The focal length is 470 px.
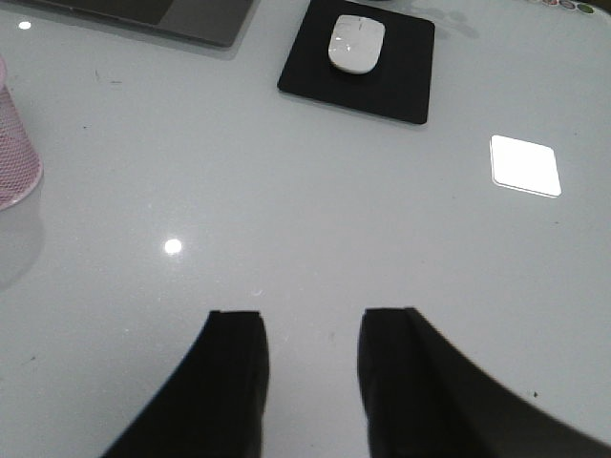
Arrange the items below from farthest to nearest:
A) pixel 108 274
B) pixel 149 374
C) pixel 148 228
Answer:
pixel 148 228 → pixel 108 274 → pixel 149 374

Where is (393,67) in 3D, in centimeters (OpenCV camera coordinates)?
(10.6, -17.5, 54.8)

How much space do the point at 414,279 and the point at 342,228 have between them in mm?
73

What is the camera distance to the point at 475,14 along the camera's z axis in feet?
2.13

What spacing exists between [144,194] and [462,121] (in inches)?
13.26

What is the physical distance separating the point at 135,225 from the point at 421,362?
32.8 cm

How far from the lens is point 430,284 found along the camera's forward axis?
381mm

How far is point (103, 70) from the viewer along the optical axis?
1.578 feet

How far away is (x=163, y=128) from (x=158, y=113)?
21 millimetres

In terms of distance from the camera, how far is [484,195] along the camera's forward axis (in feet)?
1.47

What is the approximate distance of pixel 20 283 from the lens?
0.34 m

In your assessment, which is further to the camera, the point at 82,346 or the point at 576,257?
the point at 576,257

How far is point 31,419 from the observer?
286 millimetres

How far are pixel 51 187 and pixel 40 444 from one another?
7.82 inches

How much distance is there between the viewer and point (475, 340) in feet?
1.17

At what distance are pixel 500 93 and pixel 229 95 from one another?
1.024 ft

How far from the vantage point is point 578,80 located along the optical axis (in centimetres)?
58.7

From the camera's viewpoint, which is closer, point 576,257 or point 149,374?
point 149,374

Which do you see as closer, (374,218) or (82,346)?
(82,346)

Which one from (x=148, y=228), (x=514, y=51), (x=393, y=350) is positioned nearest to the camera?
(x=393, y=350)

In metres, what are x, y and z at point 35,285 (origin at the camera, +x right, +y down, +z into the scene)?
(-0.189, 0.048, 0.337)

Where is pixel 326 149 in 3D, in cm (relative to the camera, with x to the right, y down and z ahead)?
(2.4, -6.7, 45.8)

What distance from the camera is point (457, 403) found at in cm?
7.2
